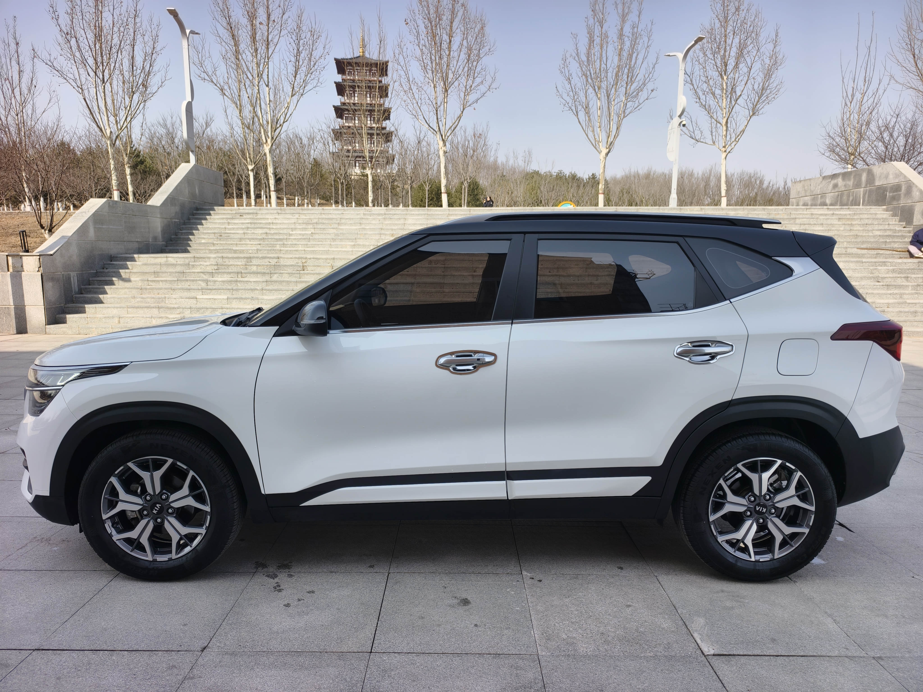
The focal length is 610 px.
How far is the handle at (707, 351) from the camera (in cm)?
260.1
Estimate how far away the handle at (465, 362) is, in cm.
258.1
